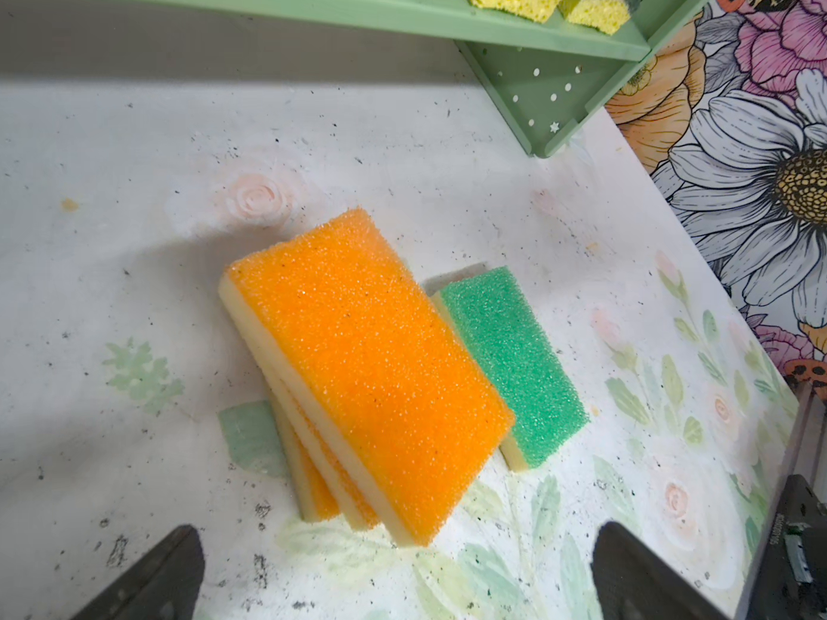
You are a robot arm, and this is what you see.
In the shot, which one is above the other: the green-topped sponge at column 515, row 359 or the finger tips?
The green-topped sponge at column 515, row 359 appears above the finger tips in the shot.
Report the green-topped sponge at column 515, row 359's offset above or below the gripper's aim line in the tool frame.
The up/down offset of the green-topped sponge at column 515, row 359 from the tool axis, in the tool frame, is 0.052 m down.
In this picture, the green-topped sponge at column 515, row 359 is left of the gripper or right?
Relative to the end effector, the green-topped sponge at column 515, row 359 falls on the right.
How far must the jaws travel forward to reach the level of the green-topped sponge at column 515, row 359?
Counting only the direction the gripper points, the green-topped sponge at column 515, row 359 is ahead of the jaw tips by 0.163 m.
